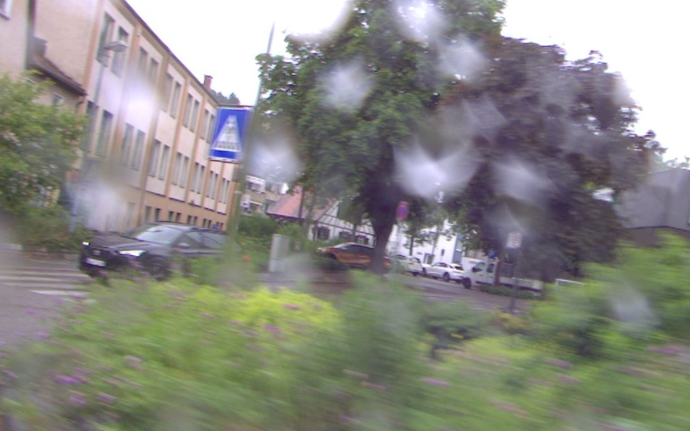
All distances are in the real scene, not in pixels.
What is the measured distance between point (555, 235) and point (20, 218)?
651 inches

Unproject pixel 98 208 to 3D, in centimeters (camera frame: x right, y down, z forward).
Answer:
(-1127, -19, 3474)

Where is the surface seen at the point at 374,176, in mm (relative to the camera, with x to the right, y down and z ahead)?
(1522, -1804, 34080)

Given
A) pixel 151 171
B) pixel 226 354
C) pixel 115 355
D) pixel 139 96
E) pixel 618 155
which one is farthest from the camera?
pixel 151 171

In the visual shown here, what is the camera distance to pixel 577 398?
4056mm

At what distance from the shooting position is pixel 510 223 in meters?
13.3

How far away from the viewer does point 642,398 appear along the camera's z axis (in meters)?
3.60

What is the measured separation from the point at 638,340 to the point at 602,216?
999cm

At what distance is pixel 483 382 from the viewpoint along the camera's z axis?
546 centimetres

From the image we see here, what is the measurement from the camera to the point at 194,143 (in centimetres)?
5019

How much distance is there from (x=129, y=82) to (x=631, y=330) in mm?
34458

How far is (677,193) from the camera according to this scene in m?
15.9

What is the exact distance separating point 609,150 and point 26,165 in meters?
15.5

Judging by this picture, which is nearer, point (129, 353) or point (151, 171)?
point (129, 353)

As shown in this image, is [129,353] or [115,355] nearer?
[129,353]

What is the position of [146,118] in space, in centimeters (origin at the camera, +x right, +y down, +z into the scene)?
(-1026, -486, 3955)

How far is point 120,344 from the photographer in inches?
208

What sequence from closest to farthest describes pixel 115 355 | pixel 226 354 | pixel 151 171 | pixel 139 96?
pixel 226 354
pixel 115 355
pixel 139 96
pixel 151 171

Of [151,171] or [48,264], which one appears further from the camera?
[151,171]

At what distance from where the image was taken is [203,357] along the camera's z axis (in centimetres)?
495

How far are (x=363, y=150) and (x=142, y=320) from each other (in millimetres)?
20740

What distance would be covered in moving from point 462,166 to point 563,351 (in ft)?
27.2

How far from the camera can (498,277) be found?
46.0 metres
